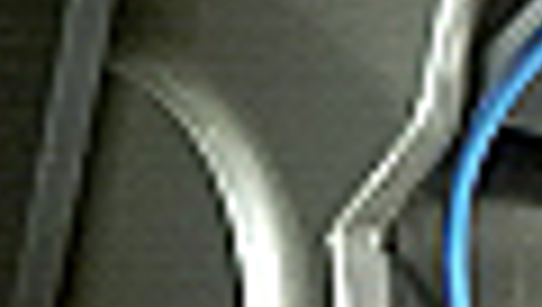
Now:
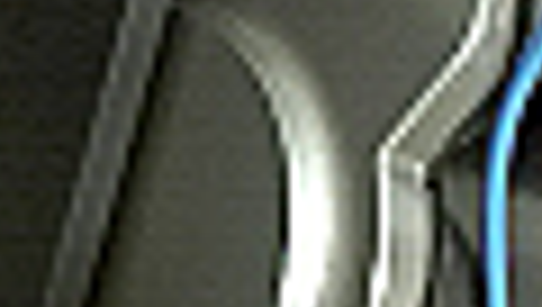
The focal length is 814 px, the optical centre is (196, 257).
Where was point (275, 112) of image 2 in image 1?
[220, 186]
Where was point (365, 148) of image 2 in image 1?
[319, 224]
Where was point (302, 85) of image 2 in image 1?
[247, 154]
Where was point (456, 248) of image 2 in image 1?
[417, 297]
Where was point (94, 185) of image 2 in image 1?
[40, 257]
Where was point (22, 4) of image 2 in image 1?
out of view
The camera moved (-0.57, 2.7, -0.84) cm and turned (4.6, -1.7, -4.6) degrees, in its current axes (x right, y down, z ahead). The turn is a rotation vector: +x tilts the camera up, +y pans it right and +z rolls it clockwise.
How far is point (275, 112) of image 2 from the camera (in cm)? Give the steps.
Same point in image 1: (220, 186)
Lens distortion: small
With the camera's turn undone = (220, 186) rotated by (-4.6, 1.7, 4.6) degrees = (247, 255)
Shift in y = 255 - 112 = 143 px
Pixels from centre = 255 - 257 = -2 px
Depth = (focal length * move down - pixels from centre * move ahead) / shift = (814 * 2.7 - (-2) * (-0.84)) / 143 = (2197.8 - 1.68) / 143 = 2196.12 / 143 = 15.4 cm
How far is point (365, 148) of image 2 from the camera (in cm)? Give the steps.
Same point in image 1: (319, 224)
Lens distortion: small
With the camera's turn undone = (319, 224) rotated by (-4.6, 1.7, 4.6) degrees = (344, 300)
Shift in y = 300 - 148 = 152 px
Pixels from centre = 300 - 257 = 43 px
Depth = (focal length * move down - pixels from centre * move ahead) / shift = (814 * 2.7 - 43 * (-0.84)) / 152 = (2197.8 - (-36.12)) / 152 = 2233.92 / 152 = 14.7 cm
